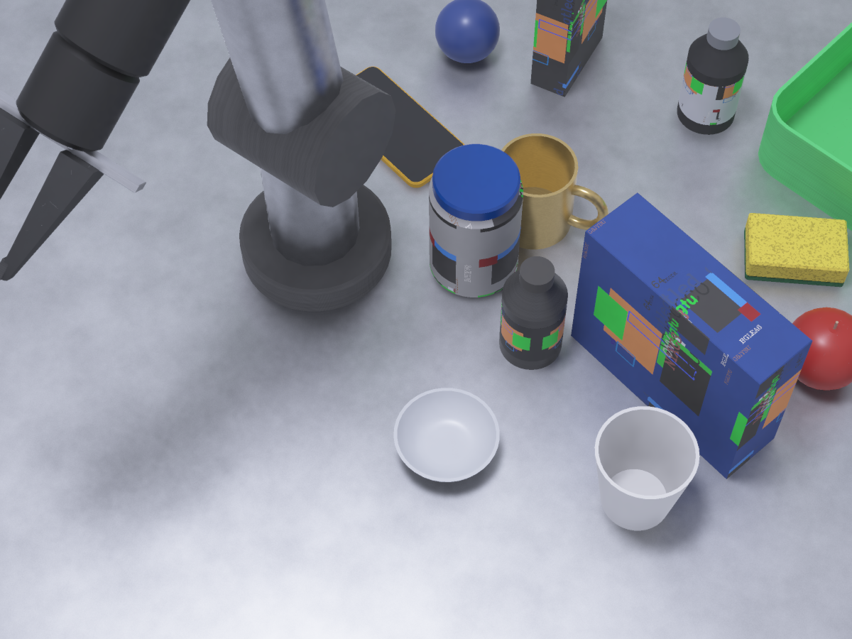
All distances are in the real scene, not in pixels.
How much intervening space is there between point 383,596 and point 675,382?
1.004ft

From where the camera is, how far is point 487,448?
4.378 feet

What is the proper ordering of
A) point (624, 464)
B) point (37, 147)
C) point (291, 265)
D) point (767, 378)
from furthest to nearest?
point (37, 147) → point (291, 265) → point (624, 464) → point (767, 378)

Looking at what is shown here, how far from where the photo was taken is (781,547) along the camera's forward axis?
51.09 inches

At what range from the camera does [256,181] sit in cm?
151.1

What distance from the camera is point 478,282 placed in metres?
1.408

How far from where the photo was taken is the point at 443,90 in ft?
5.157

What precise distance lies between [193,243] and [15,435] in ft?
0.824

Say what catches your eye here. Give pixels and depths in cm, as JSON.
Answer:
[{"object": "bottle", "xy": [713, 79], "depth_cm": 146.9}, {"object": "mug", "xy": [544, 176], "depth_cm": 148.2}]

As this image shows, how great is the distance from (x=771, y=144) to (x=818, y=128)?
8.7 cm

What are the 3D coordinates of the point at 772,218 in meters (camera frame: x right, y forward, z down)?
(0.328, 1.447, -0.096)

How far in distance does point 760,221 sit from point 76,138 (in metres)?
0.712

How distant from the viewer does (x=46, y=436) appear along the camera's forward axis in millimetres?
1360

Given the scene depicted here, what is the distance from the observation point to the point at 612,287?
1292 mm

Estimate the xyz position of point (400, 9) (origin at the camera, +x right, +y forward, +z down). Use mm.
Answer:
(-27, 1633, -331)

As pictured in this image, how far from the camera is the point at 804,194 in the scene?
1489mm

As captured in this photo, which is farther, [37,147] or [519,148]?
[37,147]

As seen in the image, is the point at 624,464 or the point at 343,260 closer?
the point at 624,464
